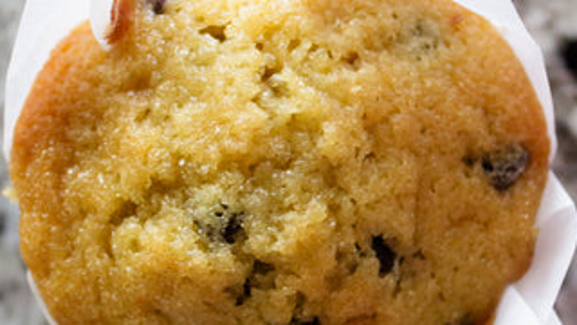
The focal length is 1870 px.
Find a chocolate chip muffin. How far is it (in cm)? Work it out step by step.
Position in the image: (282, 181)
Edges: (15, 152), (538, 203)
Size in pixels = sqrt((538 - 15)^2 + (203 - 152)^2) = 525 px
True size ≈ 7.4 cm
Distance = focal length * true size / size in pixels = 1870 * 7.4 / 525 = 26.4 cm
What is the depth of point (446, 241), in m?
0.27
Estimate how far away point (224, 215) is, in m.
0.26
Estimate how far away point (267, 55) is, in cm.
26.3
